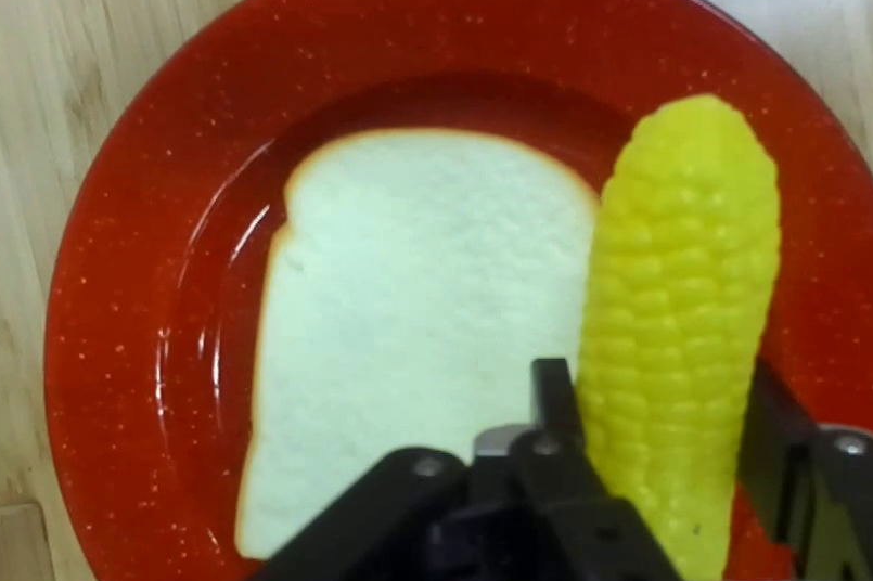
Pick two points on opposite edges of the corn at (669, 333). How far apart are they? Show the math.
Physical span ≈ 3.3 cm
Endpoints: (584, 318), (757, 349)
Apparent span = √((757 - 584)² + (349 - 318)²) = 176 px
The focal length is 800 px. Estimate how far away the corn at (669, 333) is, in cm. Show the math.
Depth = focal length × physical span / apparent span = 800 × 3.3 / 176 = 15.0 cm
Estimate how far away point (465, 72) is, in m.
0.23
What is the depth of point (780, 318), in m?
0.22
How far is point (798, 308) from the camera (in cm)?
21.5
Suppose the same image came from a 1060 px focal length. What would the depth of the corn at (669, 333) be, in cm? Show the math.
Depth = focal length × physical span / apparent span = 1060 × 3.3 / 176 = 19.9 cm
